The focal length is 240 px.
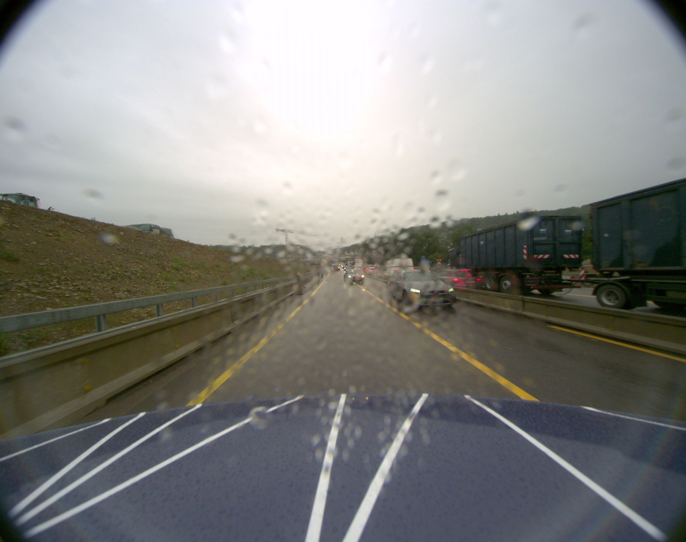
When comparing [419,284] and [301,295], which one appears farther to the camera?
[301,295]

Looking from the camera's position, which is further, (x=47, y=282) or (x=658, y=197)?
(x=47, y=282)

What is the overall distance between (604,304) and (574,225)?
341 centimetres

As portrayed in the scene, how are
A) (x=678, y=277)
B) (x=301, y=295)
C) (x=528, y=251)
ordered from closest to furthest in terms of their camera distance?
(x=678, y=277)
(x=528, y=251)
(x=301, y=295)

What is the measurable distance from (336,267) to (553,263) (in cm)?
6750

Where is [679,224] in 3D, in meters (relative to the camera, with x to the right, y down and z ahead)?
(8.80, -1.28, 6.33)

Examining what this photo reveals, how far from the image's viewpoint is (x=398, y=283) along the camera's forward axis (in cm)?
1088

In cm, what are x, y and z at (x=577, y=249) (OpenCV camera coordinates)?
(1007, -105, 1040)

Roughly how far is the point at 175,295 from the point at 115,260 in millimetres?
3690

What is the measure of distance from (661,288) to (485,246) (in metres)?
8.04

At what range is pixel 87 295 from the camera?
782 cm

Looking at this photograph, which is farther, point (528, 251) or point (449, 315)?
point (528, 251)

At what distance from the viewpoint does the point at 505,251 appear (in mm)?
12863

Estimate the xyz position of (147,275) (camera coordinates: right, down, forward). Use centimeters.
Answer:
(-993, 7, 1213)

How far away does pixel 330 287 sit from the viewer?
22.5 m

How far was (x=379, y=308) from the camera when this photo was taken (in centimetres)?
1006

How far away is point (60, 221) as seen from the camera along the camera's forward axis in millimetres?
12349

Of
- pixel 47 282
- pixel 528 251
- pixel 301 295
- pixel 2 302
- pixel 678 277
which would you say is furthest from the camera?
pixel 301 295

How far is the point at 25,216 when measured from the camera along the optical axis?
10.7 m

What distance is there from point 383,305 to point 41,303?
35.7ft

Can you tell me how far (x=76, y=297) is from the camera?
749 centimetres

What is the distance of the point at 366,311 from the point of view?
939 cm

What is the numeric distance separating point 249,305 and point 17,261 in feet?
24.2
